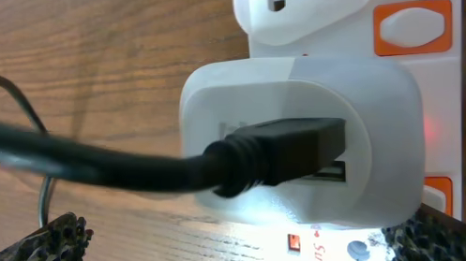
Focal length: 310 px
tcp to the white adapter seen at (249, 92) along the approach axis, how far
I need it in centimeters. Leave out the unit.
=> 0.5
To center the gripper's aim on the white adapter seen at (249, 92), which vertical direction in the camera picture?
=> up
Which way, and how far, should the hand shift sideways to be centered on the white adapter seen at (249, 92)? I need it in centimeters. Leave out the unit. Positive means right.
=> +0.7
